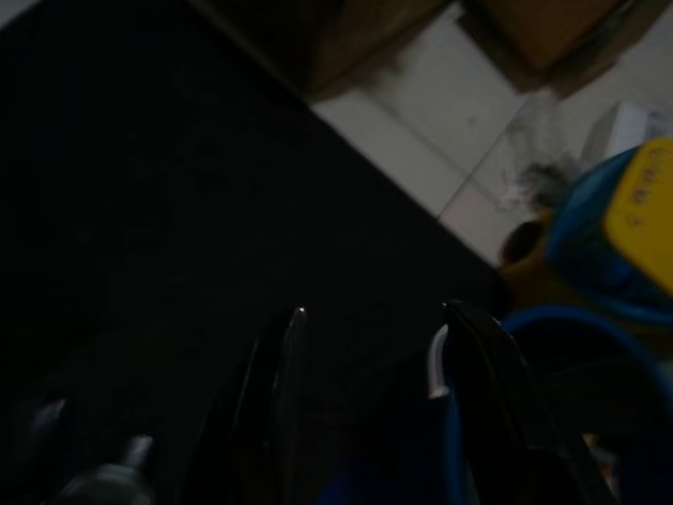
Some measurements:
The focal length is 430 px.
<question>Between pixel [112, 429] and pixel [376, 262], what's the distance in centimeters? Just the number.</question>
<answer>52.1</answer>
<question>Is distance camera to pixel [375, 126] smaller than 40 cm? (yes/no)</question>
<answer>No.</answer>
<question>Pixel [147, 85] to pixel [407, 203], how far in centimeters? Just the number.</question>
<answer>57.1</answer>
